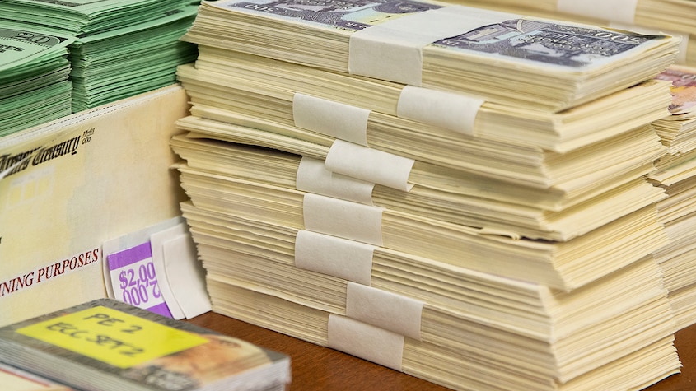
1. Estimate the distance between the camera and the white paper band at (x=411, y=41).
(1) 0.439 metres
(2) 0.844 metres
(3) 0.228 metres
(4) 0.119 metres
(1)
2. what's the real distance the spot at (x=585, y=91) to the yellow sticky note label at (x=112, y=337)
(1) 0.191 metres
(2) 0.280 metres
(3) 0.131 metres
(3)
3. Depth difference? the spot at (x=164, y=212) vs. the spot at (x=585, y=91).
(1) 0.120 metres
(2) 0.078 metres
(2)
4. does the camera sit more than 0.3 metres from the yellow sticky note label at (x=112, y=337)
(1) Yes
(2) No
(1)
5. Please tell me the depth of the spot at (x=310, y=216) as seen from the camera.
(1) 0.461 metres
(2) 0.711 metres
(3) 1.095 metres
(1)
6. distance camera the spot at (x=61, y=94)
(1) 0.461 metres
(2) 0.911 metres
(3) 0.233 metres
(4) 0.118 metres
(1)
7. How far is the white paper band at (x=411, y=41) located from the spot at (x=164, y=212)?
(1) 0.329 metres
(2) 0.146 metres
(3) 0.097 metres
(4) 0.219 metres
(3)
